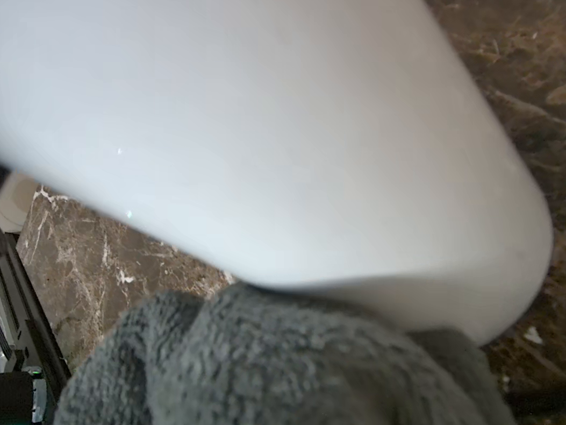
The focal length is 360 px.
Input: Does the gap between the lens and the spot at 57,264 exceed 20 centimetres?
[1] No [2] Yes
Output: 2
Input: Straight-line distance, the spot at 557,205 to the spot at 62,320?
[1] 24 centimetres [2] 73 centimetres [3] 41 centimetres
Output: 3
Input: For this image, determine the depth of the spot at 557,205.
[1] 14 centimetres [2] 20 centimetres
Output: 1
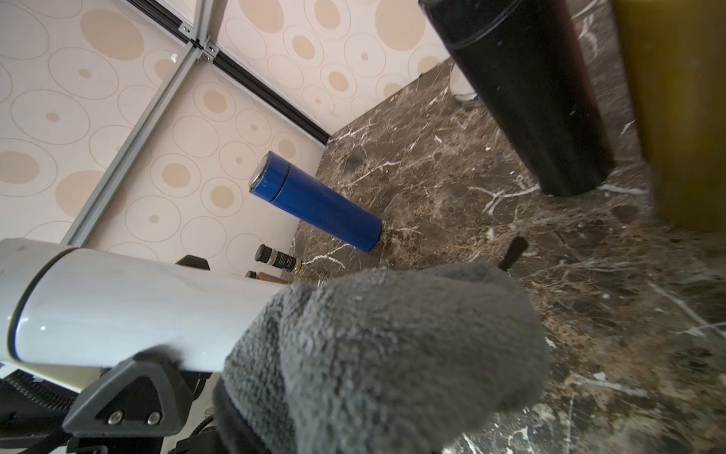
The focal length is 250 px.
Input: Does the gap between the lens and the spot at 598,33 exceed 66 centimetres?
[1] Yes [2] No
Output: 2
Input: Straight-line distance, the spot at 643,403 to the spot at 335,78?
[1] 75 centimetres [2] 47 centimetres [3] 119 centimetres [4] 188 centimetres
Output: 1
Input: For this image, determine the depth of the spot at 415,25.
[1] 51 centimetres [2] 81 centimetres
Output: 1
